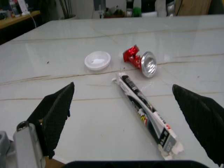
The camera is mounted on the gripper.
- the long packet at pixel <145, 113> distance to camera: 22.1 cm
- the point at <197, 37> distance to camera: 47.4 cm
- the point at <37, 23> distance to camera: 167.8 cm
